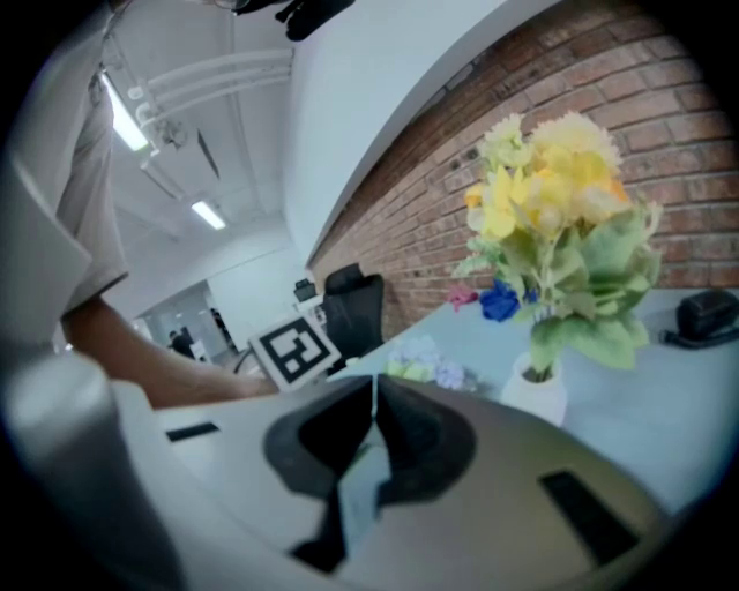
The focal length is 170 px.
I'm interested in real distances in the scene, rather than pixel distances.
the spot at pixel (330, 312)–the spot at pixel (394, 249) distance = 619 mm
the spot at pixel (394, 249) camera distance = 962 mm
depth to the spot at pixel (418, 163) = 580 mm
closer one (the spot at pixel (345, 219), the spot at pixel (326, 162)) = the spot at pixel (326, 162)
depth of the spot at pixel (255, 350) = 128 mm
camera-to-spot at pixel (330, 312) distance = 1201 mm
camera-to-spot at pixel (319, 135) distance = 858 mm
